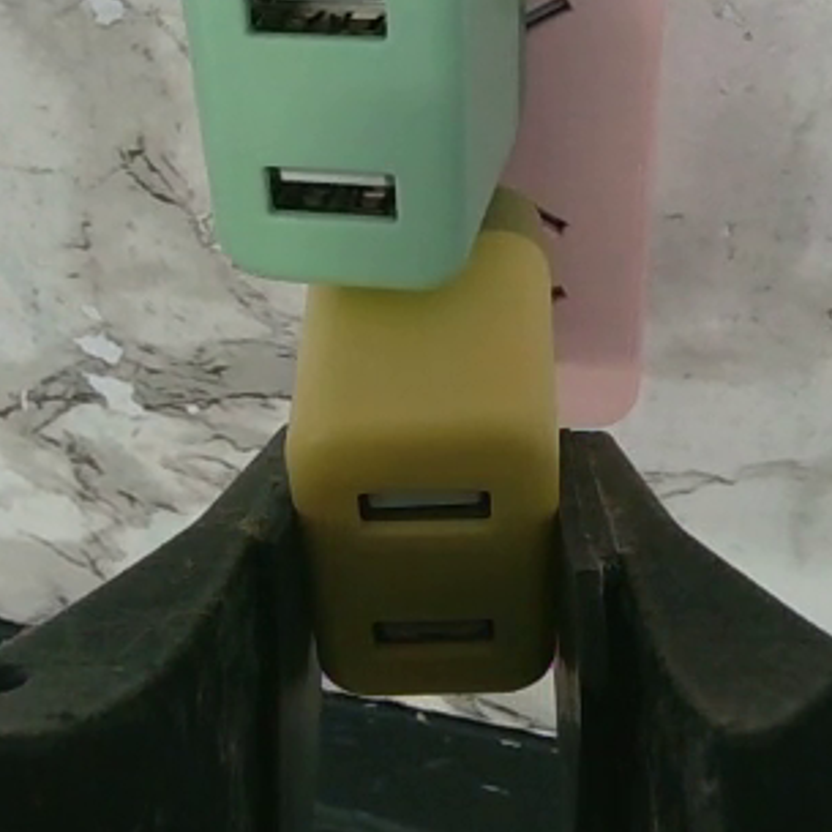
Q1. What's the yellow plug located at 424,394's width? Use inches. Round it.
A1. 1 in

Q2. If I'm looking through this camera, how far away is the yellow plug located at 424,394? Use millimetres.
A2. 111 mm

